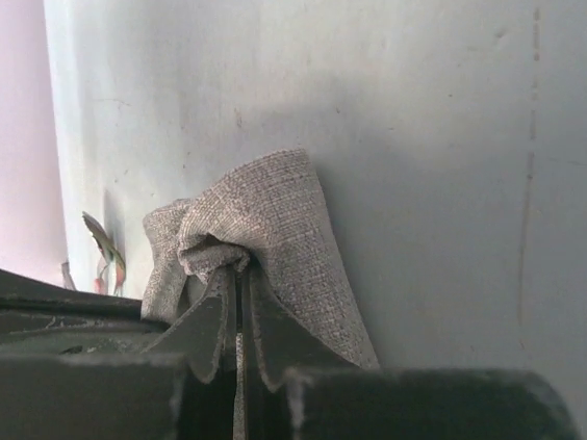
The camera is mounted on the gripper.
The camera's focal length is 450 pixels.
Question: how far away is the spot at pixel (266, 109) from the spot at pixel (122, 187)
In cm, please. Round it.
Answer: approx. 22cm

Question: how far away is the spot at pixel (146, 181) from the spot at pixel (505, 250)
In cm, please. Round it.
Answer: approx. 24cm

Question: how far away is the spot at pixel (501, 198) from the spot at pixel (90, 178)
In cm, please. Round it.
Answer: approx. 43cm

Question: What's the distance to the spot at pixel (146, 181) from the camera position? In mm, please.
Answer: approx. 282mm

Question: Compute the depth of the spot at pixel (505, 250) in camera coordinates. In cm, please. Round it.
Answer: approx. 9cm

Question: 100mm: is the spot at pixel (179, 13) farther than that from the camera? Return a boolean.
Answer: true

